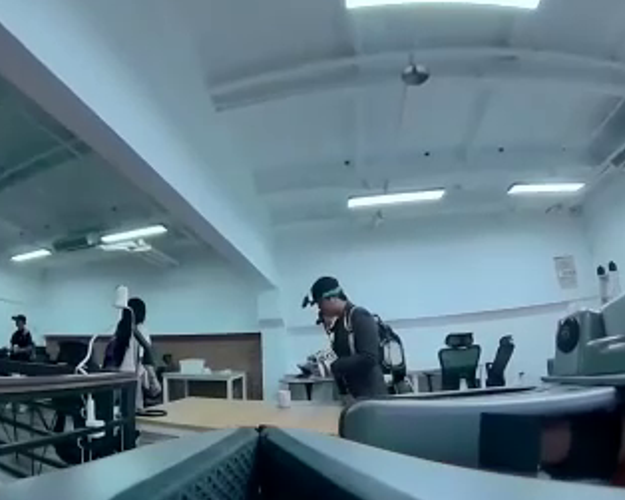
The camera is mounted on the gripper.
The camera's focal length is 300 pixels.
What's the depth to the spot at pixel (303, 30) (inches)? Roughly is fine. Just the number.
101
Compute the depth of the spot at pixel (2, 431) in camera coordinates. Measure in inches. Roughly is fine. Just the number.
70
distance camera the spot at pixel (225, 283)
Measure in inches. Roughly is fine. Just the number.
220
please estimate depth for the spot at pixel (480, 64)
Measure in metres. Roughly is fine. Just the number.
2.91
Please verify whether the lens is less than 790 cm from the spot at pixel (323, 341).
Yes.
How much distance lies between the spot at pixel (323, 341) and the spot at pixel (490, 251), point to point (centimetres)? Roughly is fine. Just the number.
355
